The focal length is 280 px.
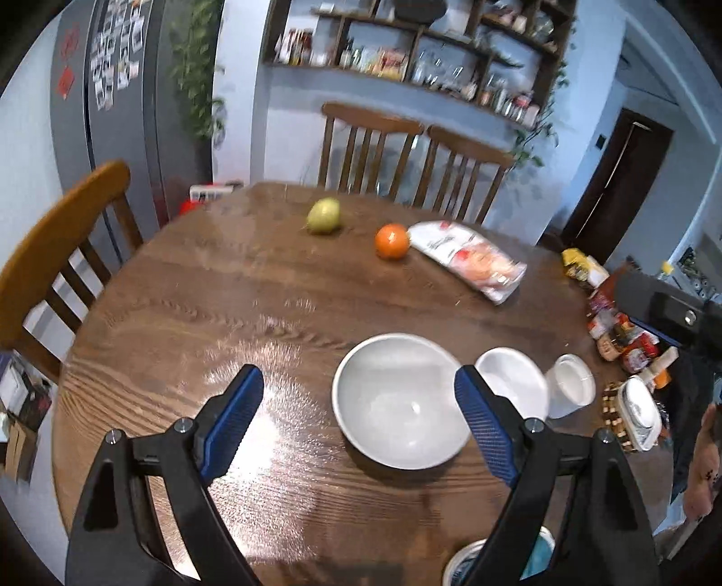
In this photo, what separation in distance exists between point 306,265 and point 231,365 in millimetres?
192

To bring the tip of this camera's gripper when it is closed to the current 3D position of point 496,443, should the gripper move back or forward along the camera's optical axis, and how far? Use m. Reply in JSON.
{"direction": "back", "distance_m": 0.058}

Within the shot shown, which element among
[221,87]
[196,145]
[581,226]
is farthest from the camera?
[581,226]

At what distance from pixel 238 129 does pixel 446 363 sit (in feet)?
4.27

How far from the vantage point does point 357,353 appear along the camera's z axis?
10.22 inches

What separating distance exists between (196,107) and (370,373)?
124.2cm

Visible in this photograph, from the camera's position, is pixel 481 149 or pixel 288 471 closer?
pixel 288 471

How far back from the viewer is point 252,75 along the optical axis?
2.752 feet

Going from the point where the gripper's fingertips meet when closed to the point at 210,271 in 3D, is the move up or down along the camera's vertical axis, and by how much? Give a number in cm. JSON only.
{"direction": "up", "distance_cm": 6.8}

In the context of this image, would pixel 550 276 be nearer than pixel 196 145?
Yes

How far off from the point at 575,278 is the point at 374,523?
2.415 ft

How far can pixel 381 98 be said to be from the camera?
40.69 inches

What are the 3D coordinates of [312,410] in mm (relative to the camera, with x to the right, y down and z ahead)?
(-51, 119, 263)

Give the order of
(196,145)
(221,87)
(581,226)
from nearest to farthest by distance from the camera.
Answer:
(221,87)
(196,145)
(581,226)

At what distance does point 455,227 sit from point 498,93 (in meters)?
0.86

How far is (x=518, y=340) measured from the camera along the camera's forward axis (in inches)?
15.44

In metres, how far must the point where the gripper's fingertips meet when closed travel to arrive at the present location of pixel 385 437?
0.16

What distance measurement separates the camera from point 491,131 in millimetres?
1074

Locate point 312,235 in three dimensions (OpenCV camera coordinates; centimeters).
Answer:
(-8.6, -10.1, 46.5)

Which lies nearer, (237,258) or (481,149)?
(237,258)

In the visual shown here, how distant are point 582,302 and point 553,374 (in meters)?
0.39

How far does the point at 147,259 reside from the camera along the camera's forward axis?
0.35 meters

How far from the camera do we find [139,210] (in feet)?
2.82

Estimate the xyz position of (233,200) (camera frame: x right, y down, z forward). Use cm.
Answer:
(-26.8, -19.4, 50.6)

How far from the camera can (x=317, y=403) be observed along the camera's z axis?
0.27 meters

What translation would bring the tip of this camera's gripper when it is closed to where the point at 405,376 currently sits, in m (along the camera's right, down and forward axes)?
(0.047, 0.054, 0.158)

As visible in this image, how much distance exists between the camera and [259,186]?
1.844 ft
